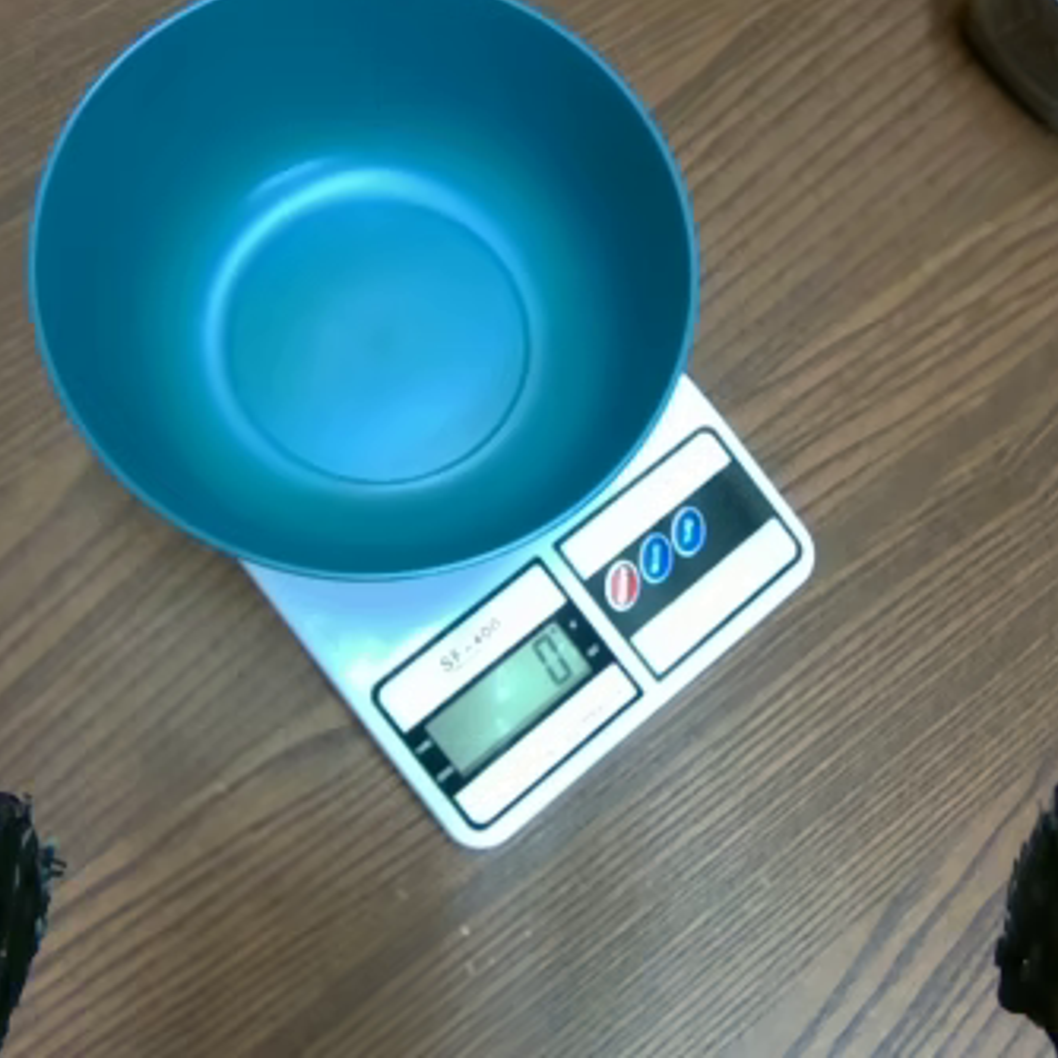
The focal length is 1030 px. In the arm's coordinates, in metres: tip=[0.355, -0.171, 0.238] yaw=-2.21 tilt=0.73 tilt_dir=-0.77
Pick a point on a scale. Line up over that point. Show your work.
Scale: pixel (511, 660)
Going straight down, the gripper lands at: (456, 794)
Offset right in the picture ≈ 0.015 m
Offset up in the picture ≈ 0.040 m
Picture right, in the arm's axes = (cos(yaw), sin(yaw)) = (cos(-2.21), sin(-2.21)) = (-0.597, -0.803)
Picture up, in the arm's axes = (-sin(yaw), cos(yaw)) = (0.803, -0.597)
Move = offset right * picture right + offset up * picture up = 0.015 * (-0.597, -0.803) + 0.040 * (0.803, -0.597) = (0.023, -0.036) m
Goal = tip + move = (0.355, -0.171) + (0.023, -0.036) = (0.378, -0.207) m
Length of the move = sqrt(0.023^2 + (-0.036)^2) = 0.043 m
Lined up already (within 0.02 m)? 0.043 >= 0.02, so no
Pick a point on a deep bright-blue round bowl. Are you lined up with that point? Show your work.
Deep bright-blue round bowl: pixel (362, 239)
Going straight down, the gripper lands at: (456, 794)
Offset right in the picture ≈ -0.036 m
Offset up in the picture ≈ 0.170 m
Picture right, in the arm's axes = (cos(yaw), sin(yaw)) = (cos(-2.21), sin(-2.21)) = (-0.597, -0.803)
Picture up, in the arm's axes = (-sin(yaw), cos(yaw)) = (0.803, -0.597)
Move = offset right * picture right + offset up * picture up = -0.036 * (-0.597, -0.803) + 0.170 * (0.803, -0.597) = (0.158, -0.073) m
Goal = tip + move = (0.355, -0.171) + (0.158, -0.073) = (0.513, -0.244) m
Length of the move = sqrt(0.158^2 + (-0.073)^2) = 0.174 m
Lined up (within 0.02 m)? 0.174 >= 0.02, so no
